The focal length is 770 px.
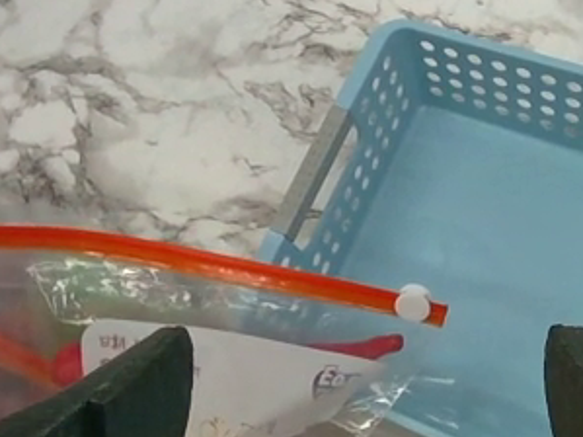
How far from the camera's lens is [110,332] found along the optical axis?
1.113 ft

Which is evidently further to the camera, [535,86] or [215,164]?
[215,164]

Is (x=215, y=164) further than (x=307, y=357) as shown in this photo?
Yes

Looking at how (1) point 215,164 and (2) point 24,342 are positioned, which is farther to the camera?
(1) point 215,164

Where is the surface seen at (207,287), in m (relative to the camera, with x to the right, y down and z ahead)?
(-0.036, 0.031, 0.349)

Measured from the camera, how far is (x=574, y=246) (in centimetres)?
44.1

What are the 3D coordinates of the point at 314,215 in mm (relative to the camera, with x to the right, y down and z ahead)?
(16, -2, 492)

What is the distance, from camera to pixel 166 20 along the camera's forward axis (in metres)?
0.605

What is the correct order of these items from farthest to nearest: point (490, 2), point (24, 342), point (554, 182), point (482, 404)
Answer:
point (490, 2) > point (554, 182) > point (482, 404) > point (24, 342)

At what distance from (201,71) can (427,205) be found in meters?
0.204

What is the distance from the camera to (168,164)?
1.822 ft

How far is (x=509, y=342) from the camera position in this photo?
43.3 cm

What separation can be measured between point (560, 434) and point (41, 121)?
21.19 inches

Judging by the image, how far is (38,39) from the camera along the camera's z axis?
0.637 meters

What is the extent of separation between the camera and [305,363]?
32.7 cm

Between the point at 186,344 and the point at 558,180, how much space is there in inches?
14.40

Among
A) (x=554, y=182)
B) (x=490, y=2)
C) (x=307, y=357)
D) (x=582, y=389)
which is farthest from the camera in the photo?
(x=490, y=2)

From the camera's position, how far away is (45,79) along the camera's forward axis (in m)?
0.619

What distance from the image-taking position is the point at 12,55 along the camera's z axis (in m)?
0.638

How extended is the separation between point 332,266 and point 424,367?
83 mm

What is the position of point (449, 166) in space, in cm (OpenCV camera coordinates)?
(10.1, -3.3, 48.5)

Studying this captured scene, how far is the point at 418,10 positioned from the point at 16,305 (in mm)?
336

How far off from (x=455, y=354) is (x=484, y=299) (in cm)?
3.7
